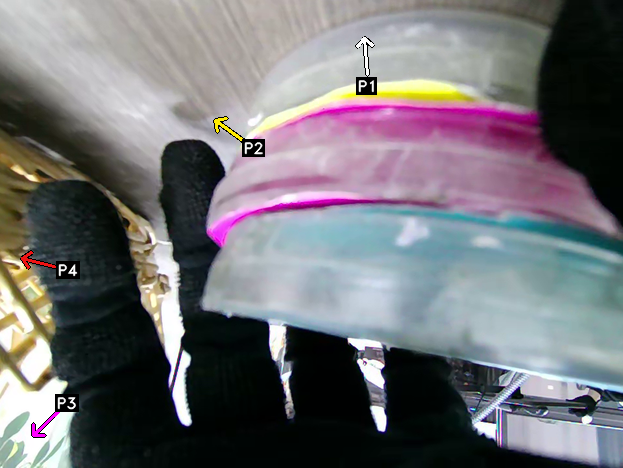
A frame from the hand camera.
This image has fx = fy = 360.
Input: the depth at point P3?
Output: 64.0 cm
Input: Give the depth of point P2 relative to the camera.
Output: 9.6 cm
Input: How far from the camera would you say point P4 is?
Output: 10.4 cm
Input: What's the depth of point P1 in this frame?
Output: 6.4 cm
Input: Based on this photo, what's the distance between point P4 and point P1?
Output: 11.2 cm
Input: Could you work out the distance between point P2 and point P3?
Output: 83.3 cm
